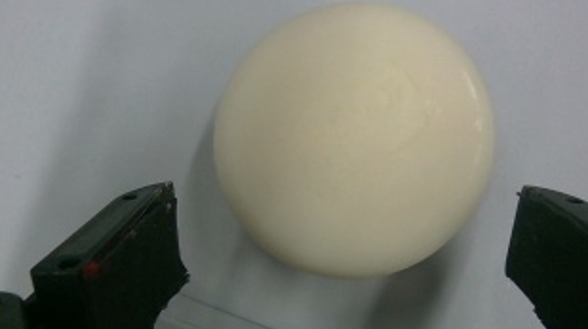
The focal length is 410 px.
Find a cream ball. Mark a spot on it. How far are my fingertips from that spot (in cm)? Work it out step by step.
Where the fingertips would meet: at (341, 221), depth ≈ 11.4 cm
Cream ball: at (354, 126), depth ≈ 9.0 cm
Forward = object depth - fingertip depth = 9.0 - 11.4 = -2.4 cm
Right of the fingertips ≈ 0.1 cm
Down from the fingertips ≈ -2.2 cm
Straight-line distance = √(forward² + right² + down²) = √((-2.4)² + 0.1² + (-2.2)²) = 3.3 cm
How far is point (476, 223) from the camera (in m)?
0.123
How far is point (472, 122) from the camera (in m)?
0.090
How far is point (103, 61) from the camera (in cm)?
13.2
